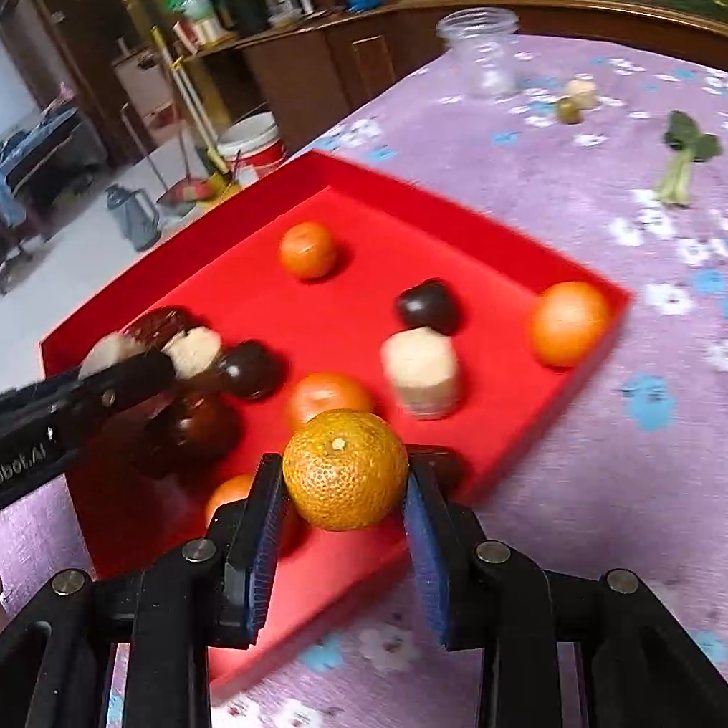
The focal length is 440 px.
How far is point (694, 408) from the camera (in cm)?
14.2
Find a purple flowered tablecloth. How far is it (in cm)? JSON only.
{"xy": [705, 432], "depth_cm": 13.4}
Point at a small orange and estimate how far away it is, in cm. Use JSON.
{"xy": [347, 469], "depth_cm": 10.4}
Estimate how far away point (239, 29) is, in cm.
126.8
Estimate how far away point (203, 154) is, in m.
2.072
